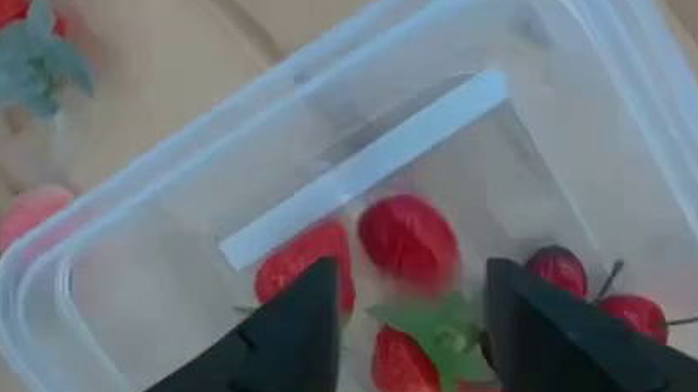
### I want to know how far the point at (614, 363) is from the camera. Give it in centimetres.
6 centimeters.

### Where in the image do you see a strawberry, and how far from the camera (in centimetres)? If it isn't there, say "can't see it".
(7, 42), 18 centimeters

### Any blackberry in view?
No.

### How far away does the point at (124, 107) sit from the point where this was shot, in centimetres?
21 centimeters.

